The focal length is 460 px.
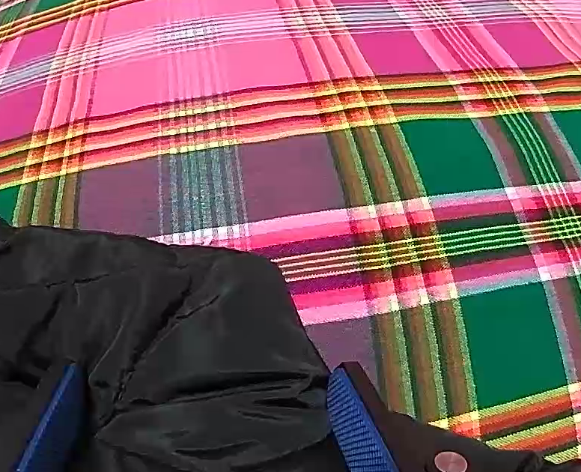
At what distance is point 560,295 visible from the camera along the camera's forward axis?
13.7cm

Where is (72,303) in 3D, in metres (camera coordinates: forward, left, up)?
(0.124, 0.064, -0.020)

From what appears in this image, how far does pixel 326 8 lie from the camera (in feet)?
0.752

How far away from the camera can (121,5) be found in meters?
0.247

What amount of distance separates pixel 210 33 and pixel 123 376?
179mm

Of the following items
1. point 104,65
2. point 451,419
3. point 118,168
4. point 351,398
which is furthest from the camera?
point 104,65

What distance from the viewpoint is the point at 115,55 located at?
21.5 cm

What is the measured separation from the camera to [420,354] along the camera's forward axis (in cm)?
13.2

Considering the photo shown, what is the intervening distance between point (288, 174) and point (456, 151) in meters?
0.067

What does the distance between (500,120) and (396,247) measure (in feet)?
0.265

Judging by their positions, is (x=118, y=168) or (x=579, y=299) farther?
(x=118, y=168)

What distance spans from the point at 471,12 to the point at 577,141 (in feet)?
0.323

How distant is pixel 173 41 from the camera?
0.218m

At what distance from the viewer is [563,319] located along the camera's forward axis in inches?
5.24

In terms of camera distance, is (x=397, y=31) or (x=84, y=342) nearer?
(x=84, y=342)

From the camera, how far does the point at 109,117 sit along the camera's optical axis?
188 millimetres

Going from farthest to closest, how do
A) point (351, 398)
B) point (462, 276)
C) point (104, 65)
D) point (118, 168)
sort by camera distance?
1. point (104, 65)
2. point (118, 168)
3. point (462, 276)
4. point (351, 398)

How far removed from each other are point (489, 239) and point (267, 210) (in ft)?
0.258

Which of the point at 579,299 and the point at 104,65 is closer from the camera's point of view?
the point at 579,299

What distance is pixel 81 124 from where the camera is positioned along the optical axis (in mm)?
187

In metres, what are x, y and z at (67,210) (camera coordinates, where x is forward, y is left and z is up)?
(0.162, 0.085, 0.011)

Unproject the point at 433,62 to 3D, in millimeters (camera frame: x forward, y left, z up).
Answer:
(199, -70, 80)

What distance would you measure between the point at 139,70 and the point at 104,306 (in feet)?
0.432
